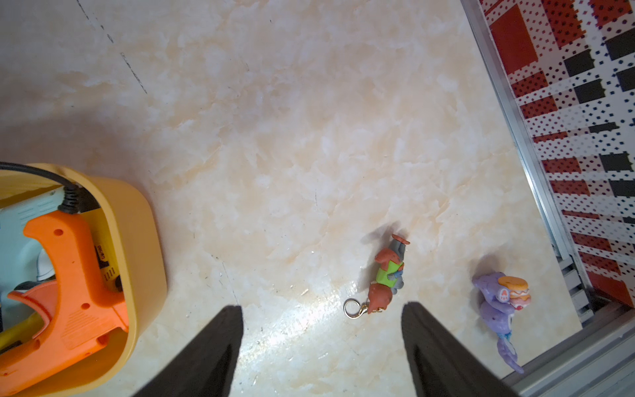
Q: how far are the fingertips from the orange gun?
Answer: 0.209 m
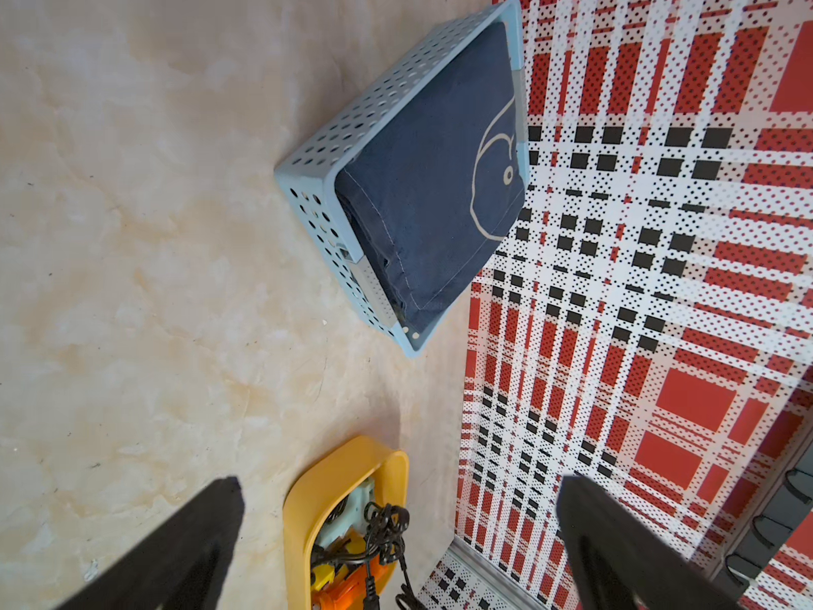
Q: how far are the fingertips from the pale blue perforated basket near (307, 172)?
Answer: 0.208 m
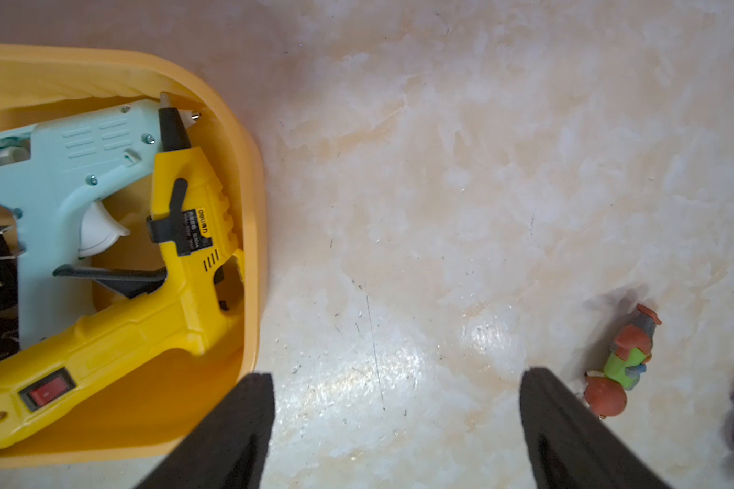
Q: how far are the fingertips from the yellow glue gun near (18, 394)?
Answer: 0.167 m
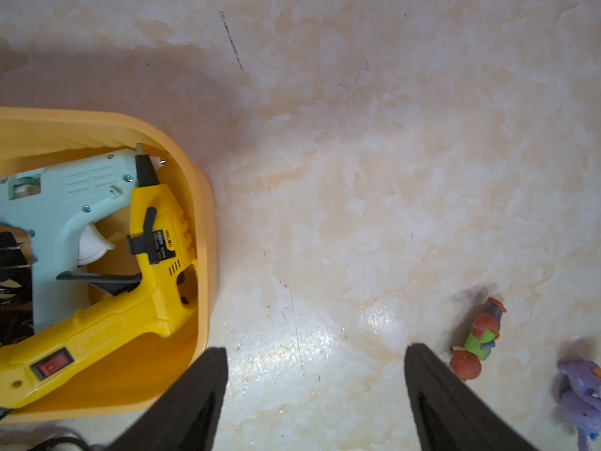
Q: how far are the fingertips from the pale blue glue gun near (53, 201)?
Answer: 0.206 m
